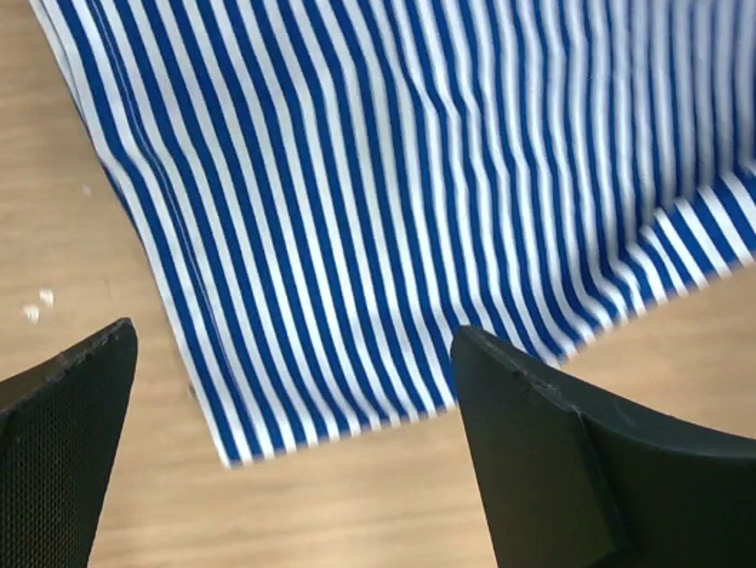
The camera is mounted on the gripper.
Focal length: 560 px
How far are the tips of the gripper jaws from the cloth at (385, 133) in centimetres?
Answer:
It measures 12 centimetres.
